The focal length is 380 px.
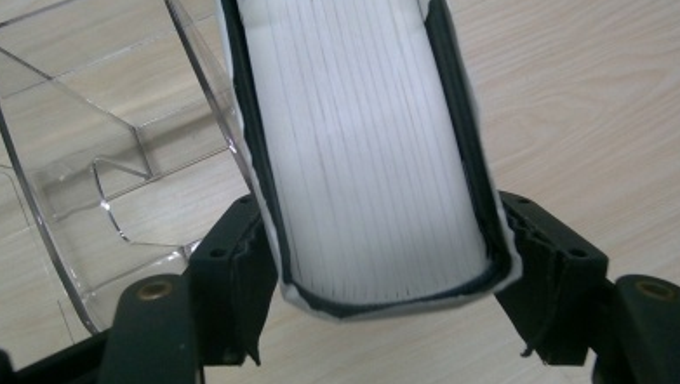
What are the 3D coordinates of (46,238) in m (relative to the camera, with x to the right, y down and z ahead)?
(-0.116, 0.019, 0.150)

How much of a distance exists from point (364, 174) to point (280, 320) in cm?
20.9

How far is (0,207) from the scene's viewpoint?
268 mm

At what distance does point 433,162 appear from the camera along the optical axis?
0.298 ft

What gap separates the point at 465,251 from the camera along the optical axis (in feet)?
0.288

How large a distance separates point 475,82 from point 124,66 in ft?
0.881

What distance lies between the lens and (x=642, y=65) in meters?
0.298

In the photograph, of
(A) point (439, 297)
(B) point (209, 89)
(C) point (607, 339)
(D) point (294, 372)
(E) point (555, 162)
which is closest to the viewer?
(C) point (607, 339)

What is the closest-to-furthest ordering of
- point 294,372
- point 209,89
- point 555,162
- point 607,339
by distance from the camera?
point 607,339, point 209,89, point 294,372, point 555,162

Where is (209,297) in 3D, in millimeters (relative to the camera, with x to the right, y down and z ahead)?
(-25, 20, 72)

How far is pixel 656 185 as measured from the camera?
0.287m

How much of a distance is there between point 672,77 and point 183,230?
0.399 meters

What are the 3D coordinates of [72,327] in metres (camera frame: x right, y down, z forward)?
(-0.185, 0.094, 0.261)

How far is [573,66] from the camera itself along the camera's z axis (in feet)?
0.973

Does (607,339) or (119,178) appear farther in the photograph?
(119,178)

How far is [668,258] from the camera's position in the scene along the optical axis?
281 millimetres

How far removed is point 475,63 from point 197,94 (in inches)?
8.49

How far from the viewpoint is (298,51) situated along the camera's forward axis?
0.307 ft

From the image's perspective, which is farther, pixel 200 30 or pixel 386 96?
pixel 200 30

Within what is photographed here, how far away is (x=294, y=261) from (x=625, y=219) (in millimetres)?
299

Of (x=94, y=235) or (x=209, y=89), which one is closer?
(x=209, y=89)

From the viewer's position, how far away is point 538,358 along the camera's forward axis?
0.269 meters
